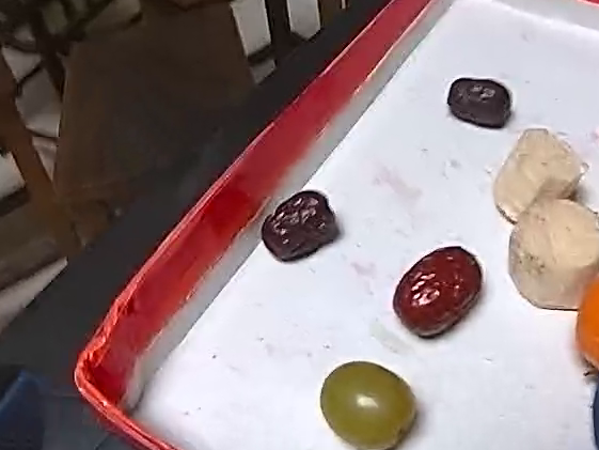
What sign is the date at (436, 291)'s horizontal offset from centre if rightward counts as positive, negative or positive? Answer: Positive
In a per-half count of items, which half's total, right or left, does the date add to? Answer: Right
